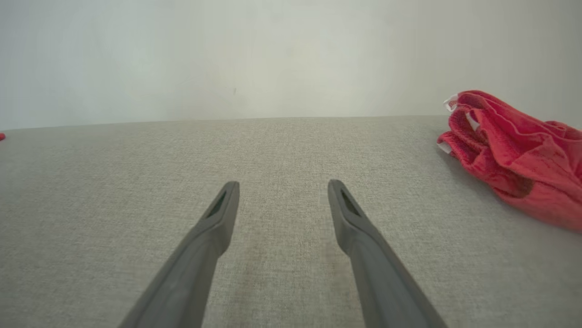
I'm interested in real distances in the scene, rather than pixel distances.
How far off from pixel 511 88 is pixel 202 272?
630 millimetres

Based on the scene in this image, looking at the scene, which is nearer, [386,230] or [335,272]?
[335,272]

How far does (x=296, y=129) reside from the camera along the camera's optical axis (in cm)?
30.1

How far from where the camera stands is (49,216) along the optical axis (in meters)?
0.180

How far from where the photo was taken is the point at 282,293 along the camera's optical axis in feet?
0.430

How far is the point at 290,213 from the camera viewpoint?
0.582 ft

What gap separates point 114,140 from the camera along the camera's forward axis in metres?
0.289

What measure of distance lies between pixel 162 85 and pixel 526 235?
61.3cm

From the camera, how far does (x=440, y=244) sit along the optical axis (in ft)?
0.499

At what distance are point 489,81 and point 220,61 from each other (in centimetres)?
53.6

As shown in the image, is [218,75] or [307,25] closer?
[307,25]

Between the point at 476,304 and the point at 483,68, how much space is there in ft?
1.603

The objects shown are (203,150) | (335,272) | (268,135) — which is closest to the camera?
(335,272)

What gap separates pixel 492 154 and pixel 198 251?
219 mm

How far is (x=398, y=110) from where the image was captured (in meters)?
0.476

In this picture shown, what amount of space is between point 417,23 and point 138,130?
0.492m

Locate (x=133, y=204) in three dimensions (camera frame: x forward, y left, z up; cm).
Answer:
(18.8, 13.4, -1.9)

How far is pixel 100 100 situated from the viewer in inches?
20.24

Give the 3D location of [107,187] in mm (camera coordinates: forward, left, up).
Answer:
(207, 172, -6)

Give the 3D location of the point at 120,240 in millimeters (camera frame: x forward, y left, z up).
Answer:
(161, 124, -43)

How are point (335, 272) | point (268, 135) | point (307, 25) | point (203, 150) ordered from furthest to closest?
1. point (307, 25)
2. point (268, 135)
3. point (203, 150)
4. point (335, 272)

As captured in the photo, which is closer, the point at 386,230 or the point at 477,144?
the point at 386,230

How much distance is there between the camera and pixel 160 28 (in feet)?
1.375
